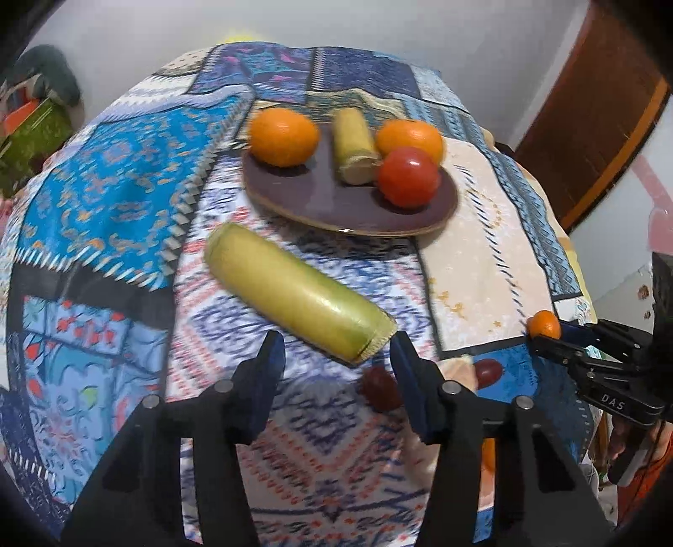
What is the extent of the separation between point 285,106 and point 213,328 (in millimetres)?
314

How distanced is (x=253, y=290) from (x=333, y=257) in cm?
6.3

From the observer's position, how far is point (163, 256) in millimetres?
149

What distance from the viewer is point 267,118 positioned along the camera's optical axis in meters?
0.18

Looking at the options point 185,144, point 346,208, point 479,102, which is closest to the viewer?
point 346,208

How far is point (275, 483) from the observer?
0.10 metres

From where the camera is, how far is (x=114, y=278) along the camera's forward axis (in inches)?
5.05

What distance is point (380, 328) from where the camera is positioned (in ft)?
0.42

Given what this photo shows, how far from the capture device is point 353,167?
0.634ft

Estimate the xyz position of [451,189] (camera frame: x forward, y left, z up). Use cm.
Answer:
(21.1, -10.4, 7.5)

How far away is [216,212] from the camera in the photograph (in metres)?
0.17

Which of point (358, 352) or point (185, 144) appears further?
point (185, 144)

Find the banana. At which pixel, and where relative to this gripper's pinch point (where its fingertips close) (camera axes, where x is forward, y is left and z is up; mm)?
[297, 293], offset (-1, 20, 23)

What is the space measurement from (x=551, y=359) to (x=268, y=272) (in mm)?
218

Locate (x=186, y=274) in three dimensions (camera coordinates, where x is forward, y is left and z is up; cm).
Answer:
(14.5, 9.6, -0.2)

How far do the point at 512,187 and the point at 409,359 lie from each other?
1.053ft

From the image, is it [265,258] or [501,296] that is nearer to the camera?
[265,258]

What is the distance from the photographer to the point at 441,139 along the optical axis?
20.5 centimetres
